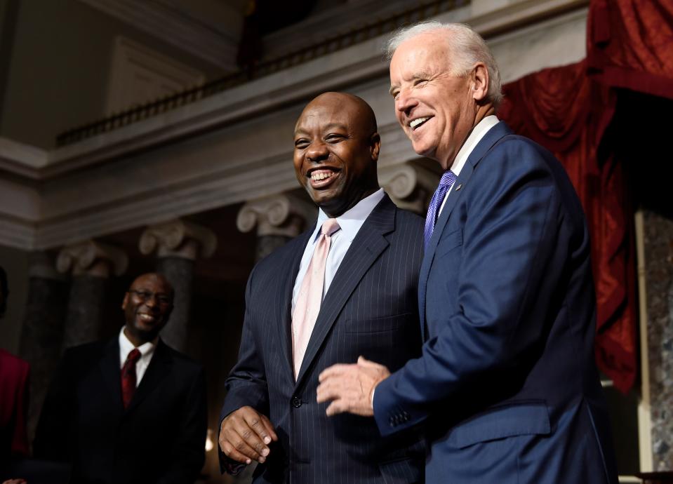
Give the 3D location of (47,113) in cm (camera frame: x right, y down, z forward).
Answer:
(-418, -186, 1270)

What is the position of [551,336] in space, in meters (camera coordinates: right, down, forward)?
(0.46, 0.20, 1.87)

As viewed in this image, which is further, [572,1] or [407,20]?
[407,20]

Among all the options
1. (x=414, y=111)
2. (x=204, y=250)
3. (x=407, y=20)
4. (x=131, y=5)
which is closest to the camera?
(x=414, y=111)

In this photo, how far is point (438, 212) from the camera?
229cm

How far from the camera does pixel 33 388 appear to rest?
11.4 metres

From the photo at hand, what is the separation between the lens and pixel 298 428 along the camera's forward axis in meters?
2.46

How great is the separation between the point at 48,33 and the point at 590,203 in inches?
365

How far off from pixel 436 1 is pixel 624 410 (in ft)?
13.7

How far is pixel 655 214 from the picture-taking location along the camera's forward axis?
7.07 metres

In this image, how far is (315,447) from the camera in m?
2.43

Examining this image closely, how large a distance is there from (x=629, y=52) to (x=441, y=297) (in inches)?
169

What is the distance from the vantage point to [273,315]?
2.63 metres

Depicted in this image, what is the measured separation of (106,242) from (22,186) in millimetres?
1445

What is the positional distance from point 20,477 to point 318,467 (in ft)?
6.44

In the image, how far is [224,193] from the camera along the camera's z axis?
395 inches

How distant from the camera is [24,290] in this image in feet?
40.4

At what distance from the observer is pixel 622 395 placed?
7.07 meters

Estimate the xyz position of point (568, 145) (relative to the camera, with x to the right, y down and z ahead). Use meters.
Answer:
(1.80, -0.75, 6.84)

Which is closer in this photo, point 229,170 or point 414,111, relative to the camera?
point 414,111

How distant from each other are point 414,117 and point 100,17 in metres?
12.4

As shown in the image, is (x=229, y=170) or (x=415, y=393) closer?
(x=415, y=393)

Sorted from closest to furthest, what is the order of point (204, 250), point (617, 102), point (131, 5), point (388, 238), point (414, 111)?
point (414, 111) < point (388, 238) < point (617, 102) < point (204, 250) < point (131, 5)
